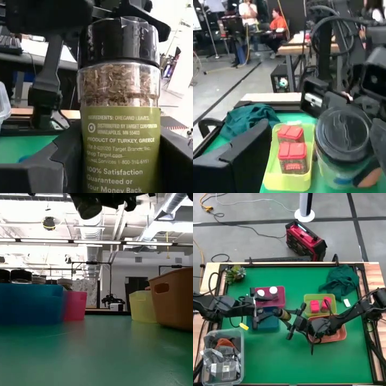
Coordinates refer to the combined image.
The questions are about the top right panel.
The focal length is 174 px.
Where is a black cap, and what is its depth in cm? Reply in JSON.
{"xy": [341, 134], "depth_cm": 12.3}
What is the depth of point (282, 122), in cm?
65.9
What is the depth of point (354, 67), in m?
0.303
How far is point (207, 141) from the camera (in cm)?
57.4
